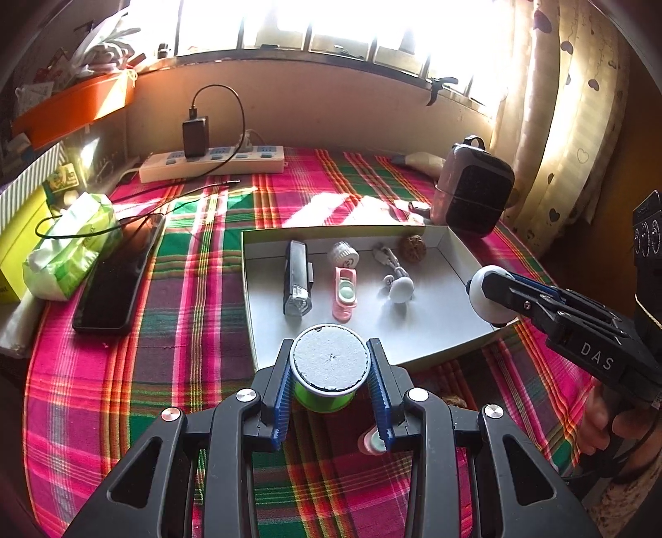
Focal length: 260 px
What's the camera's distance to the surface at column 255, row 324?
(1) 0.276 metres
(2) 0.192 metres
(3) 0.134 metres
2
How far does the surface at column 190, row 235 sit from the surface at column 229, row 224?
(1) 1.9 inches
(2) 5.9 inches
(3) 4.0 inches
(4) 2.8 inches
1
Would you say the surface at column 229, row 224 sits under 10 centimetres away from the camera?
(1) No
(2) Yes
1
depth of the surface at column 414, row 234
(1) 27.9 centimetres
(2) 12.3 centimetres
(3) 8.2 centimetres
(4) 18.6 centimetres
1
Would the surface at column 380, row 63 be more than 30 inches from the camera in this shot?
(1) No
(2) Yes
1
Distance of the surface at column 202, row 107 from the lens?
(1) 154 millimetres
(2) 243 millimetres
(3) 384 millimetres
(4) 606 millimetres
3
